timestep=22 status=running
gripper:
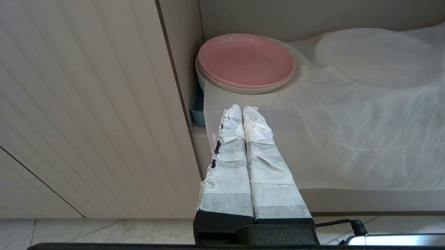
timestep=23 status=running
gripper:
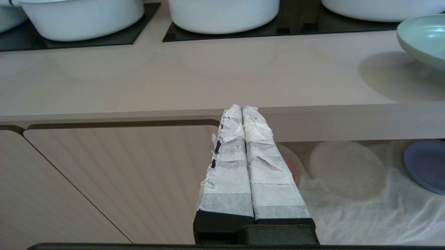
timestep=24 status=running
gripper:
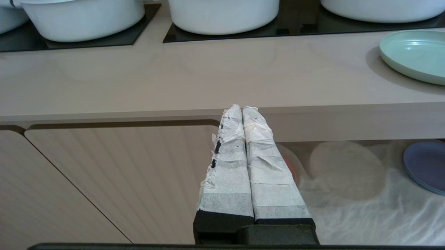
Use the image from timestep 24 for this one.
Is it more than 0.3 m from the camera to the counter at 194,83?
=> yes
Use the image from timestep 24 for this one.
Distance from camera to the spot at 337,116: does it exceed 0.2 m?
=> yes
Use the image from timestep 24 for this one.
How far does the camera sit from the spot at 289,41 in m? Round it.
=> 0.54
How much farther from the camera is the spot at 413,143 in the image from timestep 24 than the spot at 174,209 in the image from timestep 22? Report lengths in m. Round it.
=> 0.16
